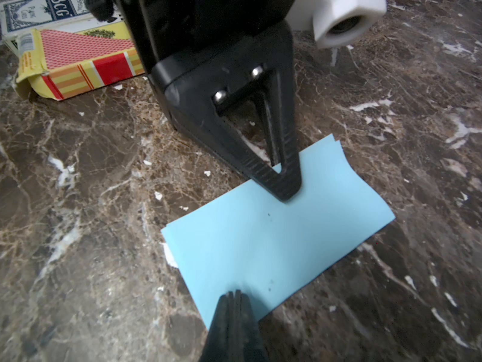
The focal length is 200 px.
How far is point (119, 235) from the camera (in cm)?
11.6
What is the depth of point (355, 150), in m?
0.148
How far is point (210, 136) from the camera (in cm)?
9.4
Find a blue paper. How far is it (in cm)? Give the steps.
Location: (255, 244)
Endpoints: (187, 286), (368, 186)
Size in the image = sqrt((368 - 187)**2 + (286 - 186)**2) = 207 px
Real size ~ 12.6 cm
Distance = focal length * real size / size in the image = 200 * 12.6 / 207 = 12.2 cm
